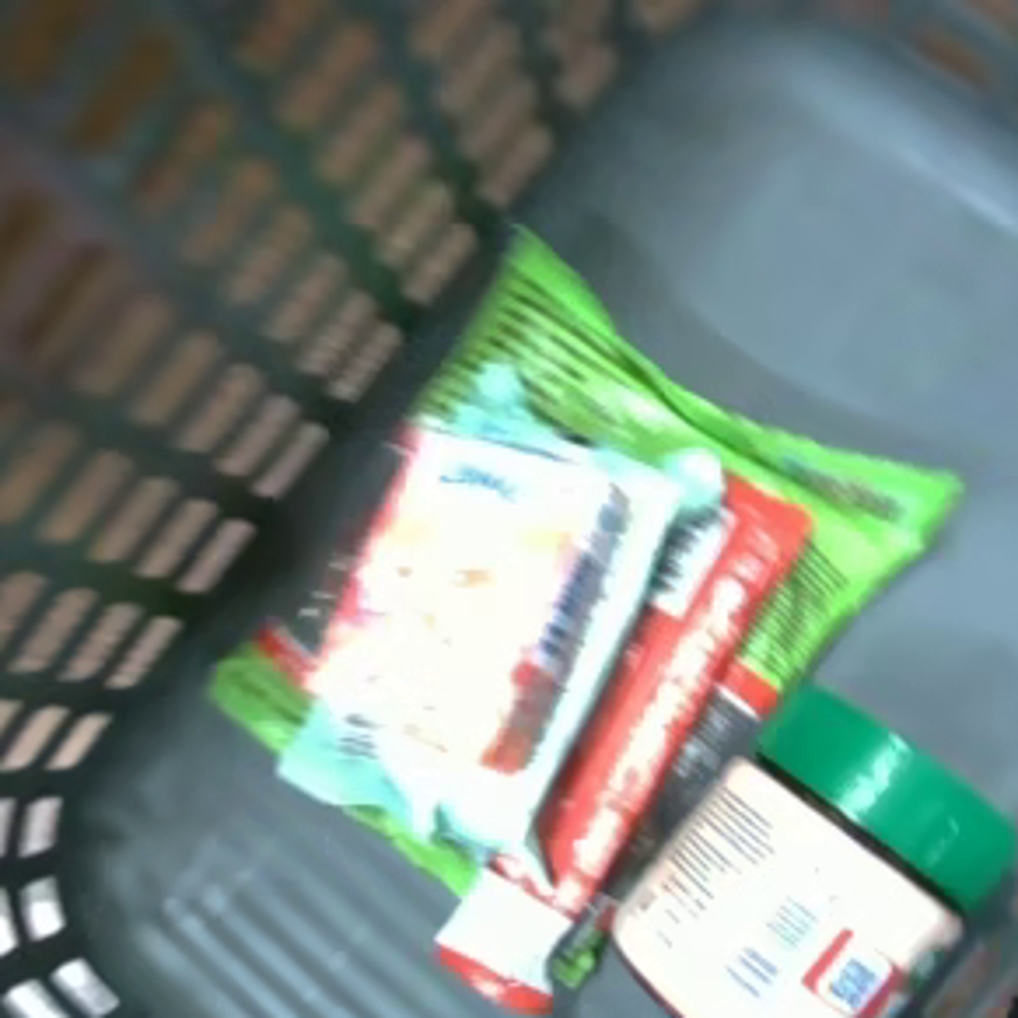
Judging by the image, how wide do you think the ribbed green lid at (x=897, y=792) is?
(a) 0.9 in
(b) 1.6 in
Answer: a
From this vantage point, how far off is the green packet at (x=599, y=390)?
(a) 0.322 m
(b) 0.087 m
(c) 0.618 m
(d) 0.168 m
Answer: a
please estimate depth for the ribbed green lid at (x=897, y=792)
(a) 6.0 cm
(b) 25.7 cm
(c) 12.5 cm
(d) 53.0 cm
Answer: b
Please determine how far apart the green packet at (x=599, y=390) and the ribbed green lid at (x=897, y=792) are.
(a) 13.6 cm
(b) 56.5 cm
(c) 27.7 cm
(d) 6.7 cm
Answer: a
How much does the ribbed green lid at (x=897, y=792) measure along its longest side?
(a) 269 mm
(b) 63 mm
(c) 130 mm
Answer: b
